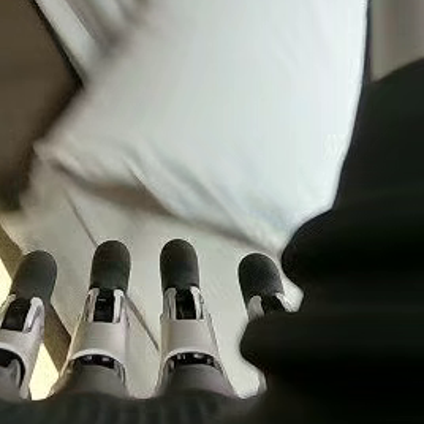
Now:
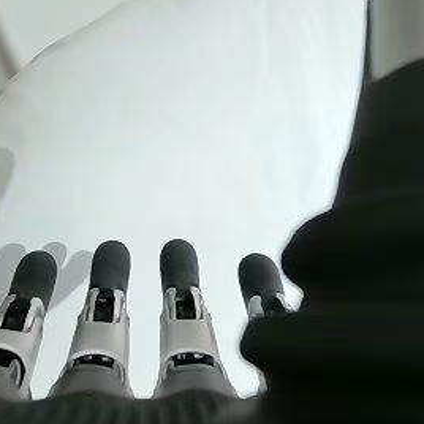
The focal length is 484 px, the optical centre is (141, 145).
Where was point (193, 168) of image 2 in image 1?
[263, 37]
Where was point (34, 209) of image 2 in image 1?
[187, 56]
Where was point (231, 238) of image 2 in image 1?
[289, 73]
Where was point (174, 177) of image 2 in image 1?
[255, 42]
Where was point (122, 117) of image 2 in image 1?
[221, 9]
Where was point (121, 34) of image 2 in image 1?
out of view
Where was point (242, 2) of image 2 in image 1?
out of view
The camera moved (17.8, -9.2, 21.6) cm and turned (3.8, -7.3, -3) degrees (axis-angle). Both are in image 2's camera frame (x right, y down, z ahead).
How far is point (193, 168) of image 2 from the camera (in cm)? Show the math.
Match in image 1: (263, 37)
Lens distortion: small
Corrected for the turn = (263, 37) rotated by (-3.8, 7.3, 3) degrees = (334, 75)
Parallax in x = 334 - 193 = 141 px
Pixels from centre = 334 - 141 = 193 px
Depth = (focal length · move right - pixels from centre · move ahead) / parallax = (484 · 17.8 - 193 · 21.6) / 141 = (8615.2 - 4168.8) / 141 = 4446.4 / 141 = 31.5 cm
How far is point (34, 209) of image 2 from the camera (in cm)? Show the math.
Match in image 1: (187, 56)
Lens distortion: small
Corrected for the turn = (187, 56) rotated by (-3.8, 7.3, 3) degrees = (253, 92)
Parallax in x = 253 - 34 = 219 px
Pixels from centre = 253 - 141 = 112 px
Depth = (focal length · move right - pixels from centre · move ahead) / parallax = (484 · 17.8 - 112 · 21.6) / 219 = (8615.2 - 2419.2) / 219 = 6196 / 219 = 28.3 cm
